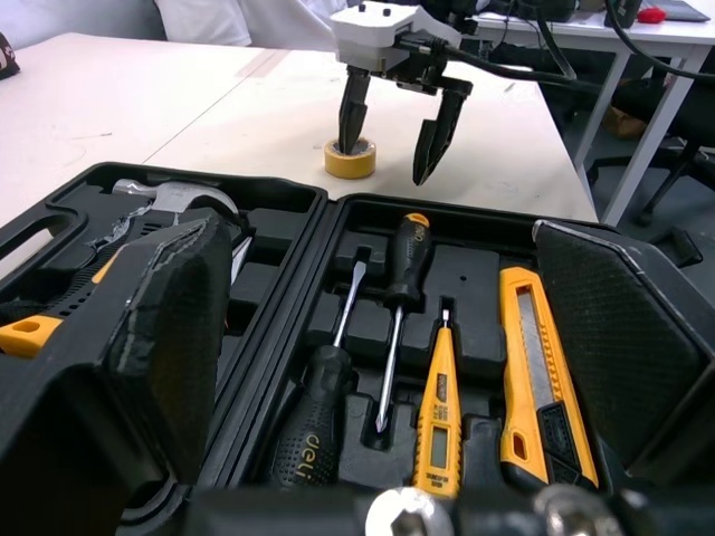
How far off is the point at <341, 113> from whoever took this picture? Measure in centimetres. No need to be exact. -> I'd say 38 centimetres.
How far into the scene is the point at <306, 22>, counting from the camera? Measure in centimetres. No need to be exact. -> I'd estimate 86 centimetres.
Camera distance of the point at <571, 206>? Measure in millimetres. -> It's about 372 millimetres away.
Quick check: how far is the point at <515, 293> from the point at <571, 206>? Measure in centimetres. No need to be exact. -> Around 16 centimetres.
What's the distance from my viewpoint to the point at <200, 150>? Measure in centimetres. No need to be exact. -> That's 45 centimetres.
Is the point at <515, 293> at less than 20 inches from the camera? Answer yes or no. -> Yes.
